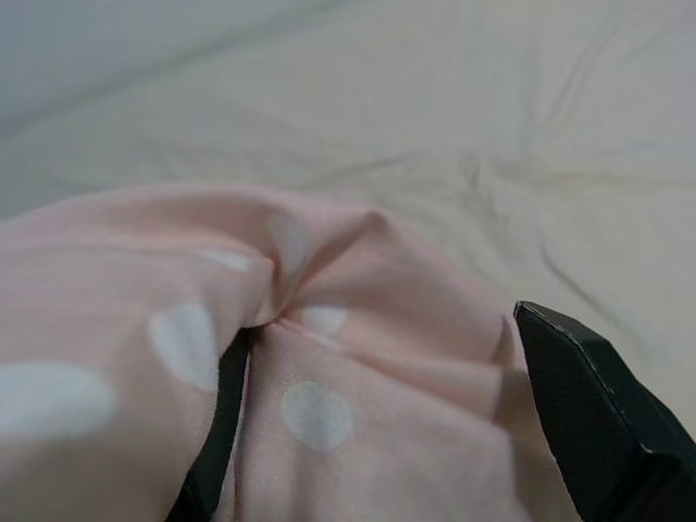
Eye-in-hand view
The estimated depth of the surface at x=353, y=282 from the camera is 109 millimetres.
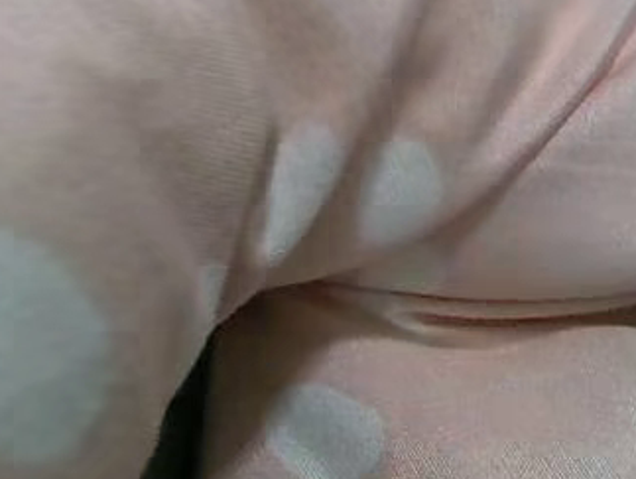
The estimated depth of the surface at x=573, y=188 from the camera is 93 millimetres.
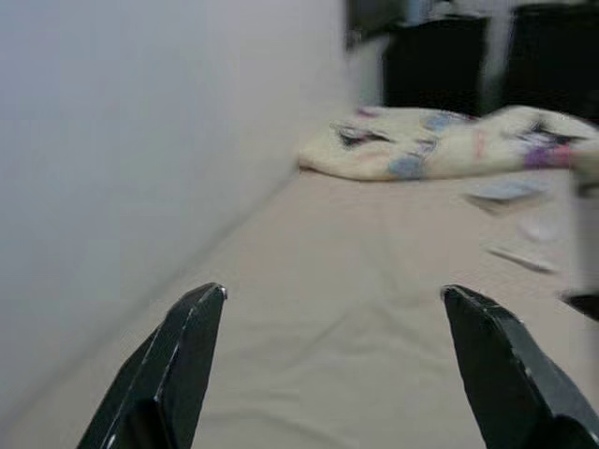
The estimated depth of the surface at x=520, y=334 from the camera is 82 millimetres.
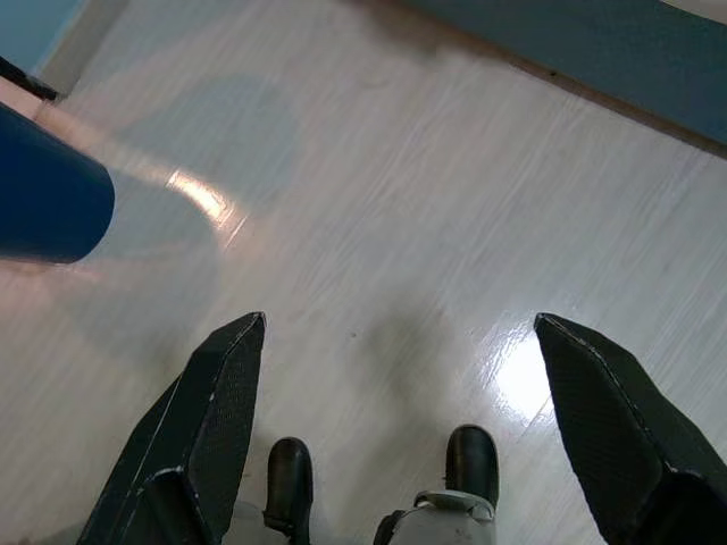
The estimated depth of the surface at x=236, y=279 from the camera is 756 millimetres.
